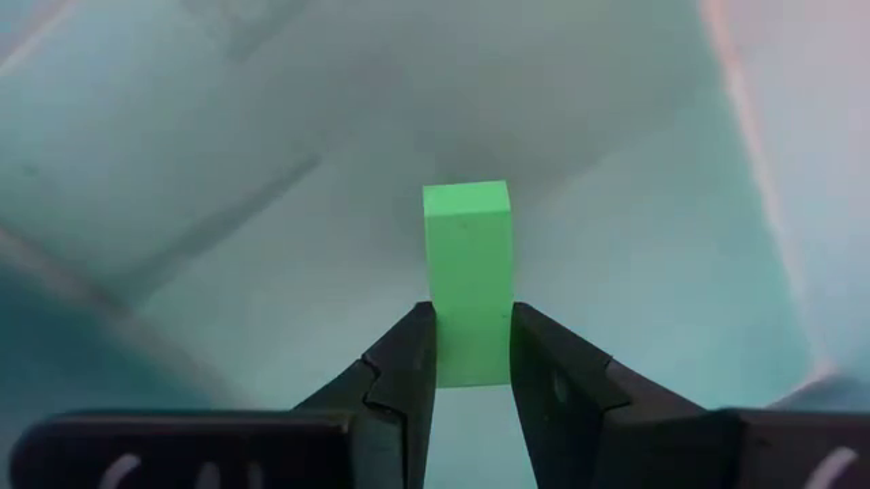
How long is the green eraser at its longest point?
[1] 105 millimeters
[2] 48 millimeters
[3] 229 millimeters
[2]

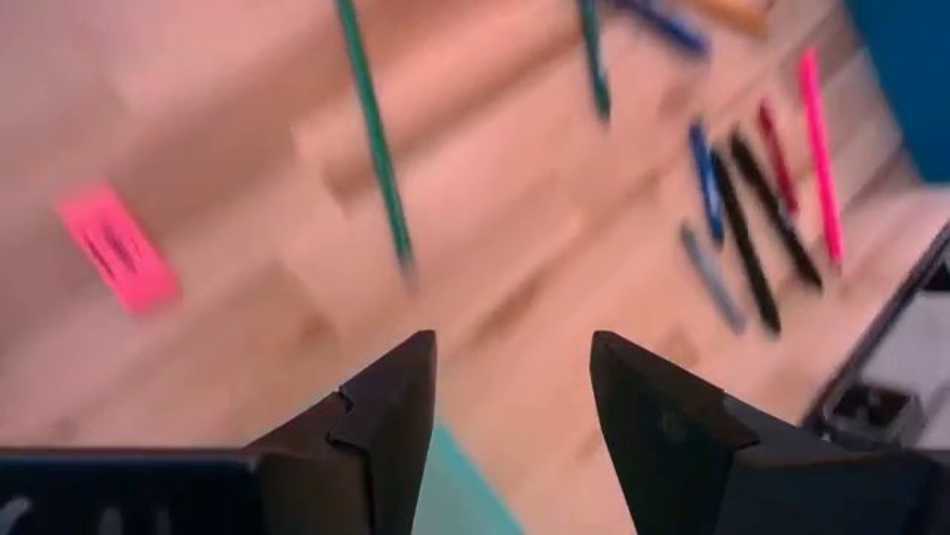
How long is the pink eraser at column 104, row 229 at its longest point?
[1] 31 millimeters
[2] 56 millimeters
[2]

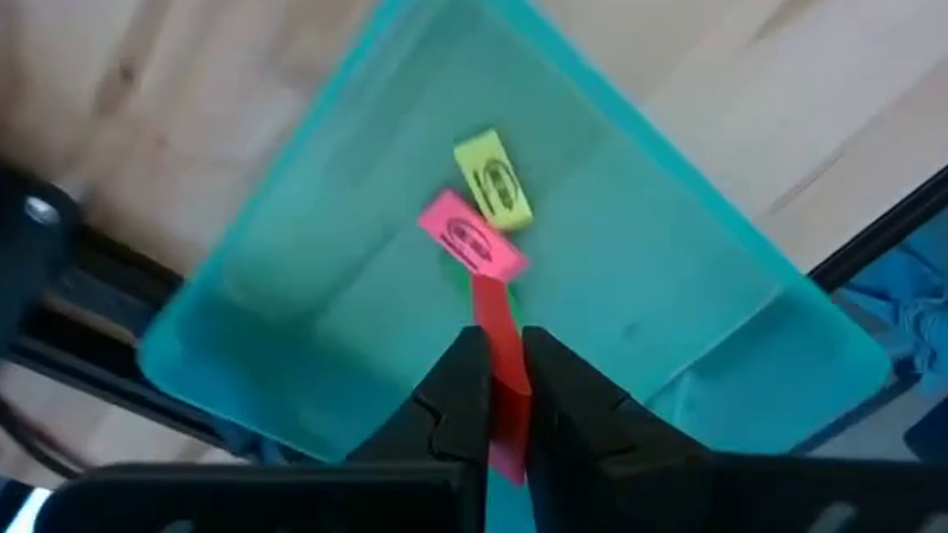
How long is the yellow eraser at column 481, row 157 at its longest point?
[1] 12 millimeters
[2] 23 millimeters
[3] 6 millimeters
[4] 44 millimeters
[4]

